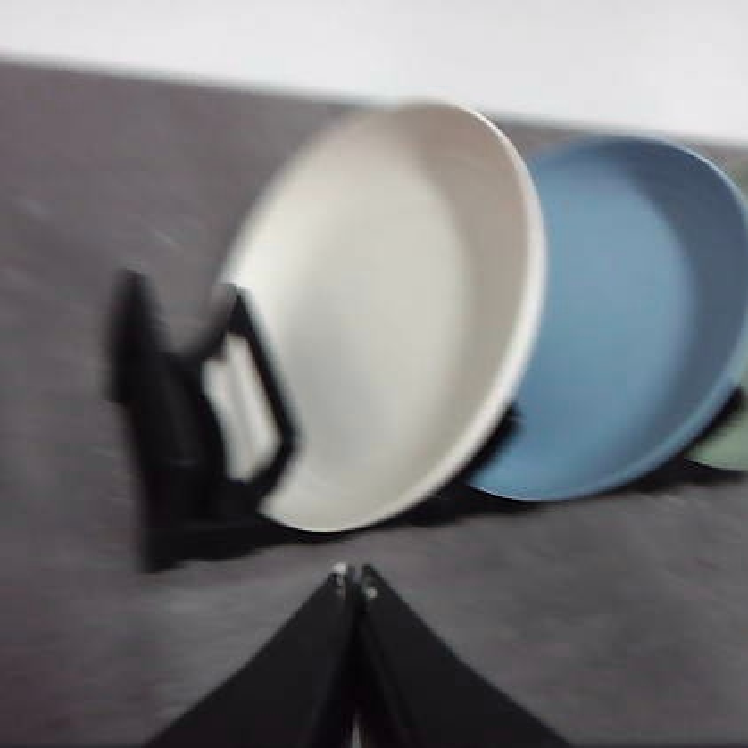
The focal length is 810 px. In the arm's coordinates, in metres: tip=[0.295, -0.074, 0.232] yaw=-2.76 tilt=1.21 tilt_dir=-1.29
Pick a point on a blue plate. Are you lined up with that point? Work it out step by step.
Blue plate: pixel (652, 316)
Going straight down, the gripper lands: below the image
Gap right in the image ~ 0.179 m
Gap up in the image ~ 0.275 m
Image right, in the arm's axes = (cos(yaw), sin(yaw)) = (cos(-2.76), sin(-2.76)) = (-0.928, -0.372)
Image up, in the arm's axes = (-sin(yaw), cos(yaw)) = (0.372, -0.928)
Move = gap right * image right + gap up * image up = 0.179 * (-0.928, -0.372) + 0.275 * (0.372, -0.928) = (-0.064, -0.322) m
New position = tip + move = (0.295, -0.074) + (-0.064, -0.322) = (0.231, -0.396) m
Distance to move = sqrt((-0.064)**2 + (-0.322)**2) = 0.328 m
Lined up (within 0.02 m)? 0.328 >= 0.02, so no
